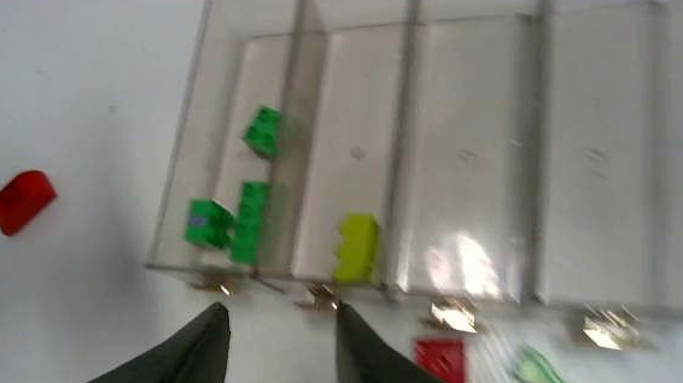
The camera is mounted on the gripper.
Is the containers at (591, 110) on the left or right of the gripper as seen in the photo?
right
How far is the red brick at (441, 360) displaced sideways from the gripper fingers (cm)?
9.0 cm to the right
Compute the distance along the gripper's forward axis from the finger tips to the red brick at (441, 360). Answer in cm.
5.3 cm
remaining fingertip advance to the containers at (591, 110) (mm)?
190 mm
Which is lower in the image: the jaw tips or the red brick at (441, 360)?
the red brick at (441, 360)
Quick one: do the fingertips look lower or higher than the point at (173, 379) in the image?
higher
